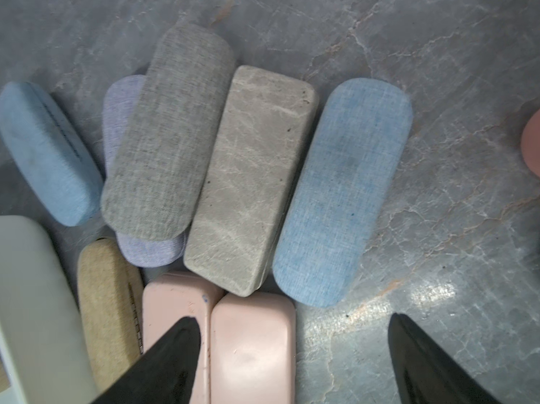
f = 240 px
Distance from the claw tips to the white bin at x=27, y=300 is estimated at 29.2 centimeters.
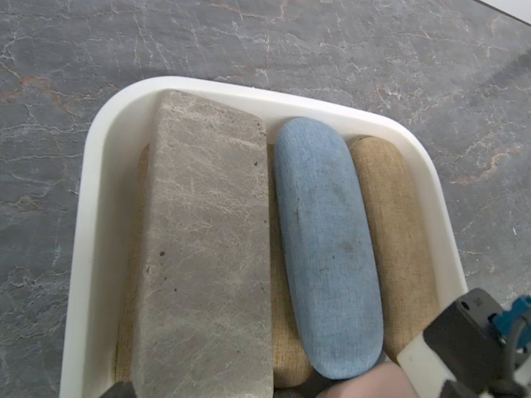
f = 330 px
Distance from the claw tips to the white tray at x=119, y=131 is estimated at 15.7 centimeters.
